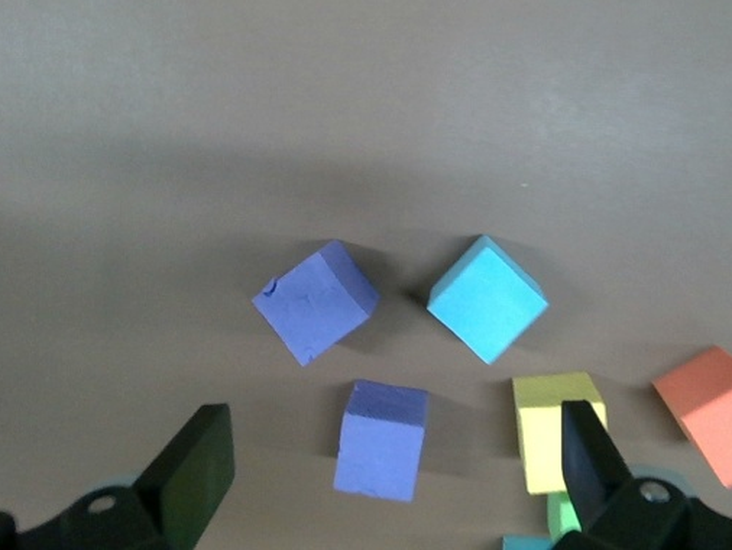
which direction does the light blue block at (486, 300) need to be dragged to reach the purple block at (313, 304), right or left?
left
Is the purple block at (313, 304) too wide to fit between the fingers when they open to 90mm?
No
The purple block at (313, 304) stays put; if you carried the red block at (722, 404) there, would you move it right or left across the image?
left
